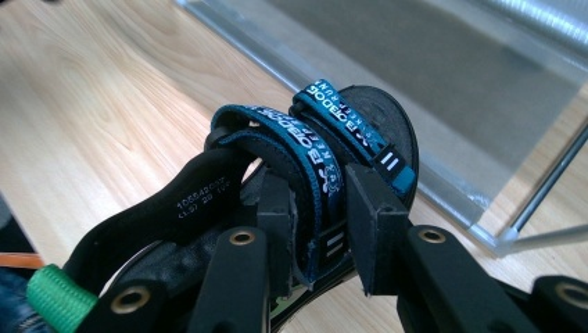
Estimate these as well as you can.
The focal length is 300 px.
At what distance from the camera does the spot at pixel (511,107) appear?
31.8cm

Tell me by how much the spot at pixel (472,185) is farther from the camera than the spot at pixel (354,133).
17.3cm

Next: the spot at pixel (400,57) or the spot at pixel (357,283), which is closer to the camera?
the spot at pixel (357,283)

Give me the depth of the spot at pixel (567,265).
26.1cm

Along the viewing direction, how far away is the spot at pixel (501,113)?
31.6cm

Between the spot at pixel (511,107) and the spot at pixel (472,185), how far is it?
10.4cm

